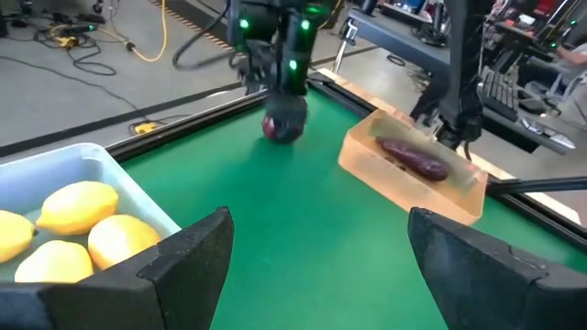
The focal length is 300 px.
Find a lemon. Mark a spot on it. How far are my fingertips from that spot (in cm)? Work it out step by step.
Where the fingertips would meet: pixel (323, 219), depth ~ 11.0 cm
Lemon: pixel (83, 203), depth ~ 29.7 cm
Ahead = object depth - fingertip depth = 29.7 - 11.0 = 18.7 cm
Right of the fingertips ~ -22.5 cm
Down from the fingertips ~ 1.6 cm
Distance = sqrt(ahead**2 + right**2 + down**2) = sqrt(18.7**2 + (-22.5)**2 + 1.6**2) = 29.3 cm
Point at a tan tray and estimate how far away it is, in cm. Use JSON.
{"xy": [400, 183], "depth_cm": 50.4}
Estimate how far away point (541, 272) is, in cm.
6.0
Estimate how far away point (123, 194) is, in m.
0.324
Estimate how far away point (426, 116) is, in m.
0.814
